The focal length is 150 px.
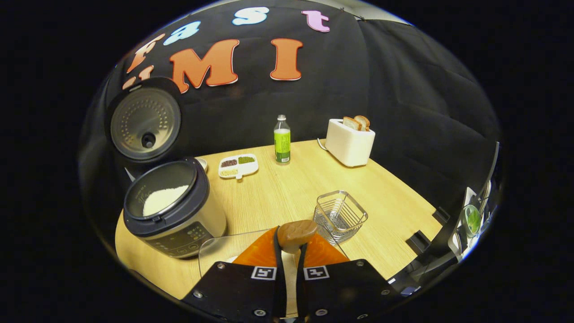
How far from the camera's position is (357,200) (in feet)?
1.244

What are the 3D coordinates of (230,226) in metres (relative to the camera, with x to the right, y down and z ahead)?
(-0.145, 0.175, 0.307)

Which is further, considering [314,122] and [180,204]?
[314,122]

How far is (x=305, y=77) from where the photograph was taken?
24.44 inches

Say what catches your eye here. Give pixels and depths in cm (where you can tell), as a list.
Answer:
- wooden table (278, 193): 42.7 cm
- green bottle (282, 143): 52.7 cm
- white toaster (350, 141): 48.5 cm
- wire chopstick holder (339, 216)
- wooden spoon (297, 233): 10.5 cm
- rice cooker (172, 211): 15.9 cm

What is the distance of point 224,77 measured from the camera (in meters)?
0.504

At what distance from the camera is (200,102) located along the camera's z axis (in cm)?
53.6

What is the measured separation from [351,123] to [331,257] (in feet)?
1.776

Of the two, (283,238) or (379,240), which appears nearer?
(283,238)

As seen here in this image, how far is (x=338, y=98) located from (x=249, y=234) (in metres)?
0.866

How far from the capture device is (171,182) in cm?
29.3

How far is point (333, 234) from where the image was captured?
9.15 inches

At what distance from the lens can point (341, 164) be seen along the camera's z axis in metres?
0.572

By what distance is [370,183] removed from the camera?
449 mm

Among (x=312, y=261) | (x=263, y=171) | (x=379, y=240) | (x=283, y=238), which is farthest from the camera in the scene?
(x=263, y=171)

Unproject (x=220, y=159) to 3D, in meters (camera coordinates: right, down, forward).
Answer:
(-0.329, -0.028, 0.640)

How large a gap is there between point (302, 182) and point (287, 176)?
0.199ft

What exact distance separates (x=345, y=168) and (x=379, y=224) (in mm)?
301
